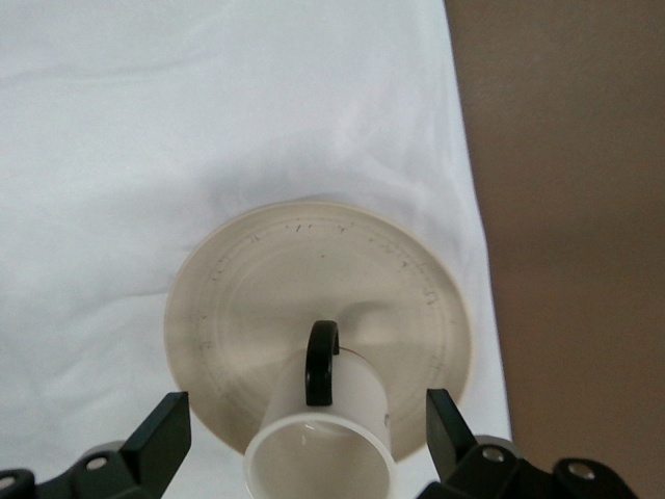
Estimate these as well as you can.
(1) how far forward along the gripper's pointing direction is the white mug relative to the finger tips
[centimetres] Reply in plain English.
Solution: Roughly 14.5 centimeters.
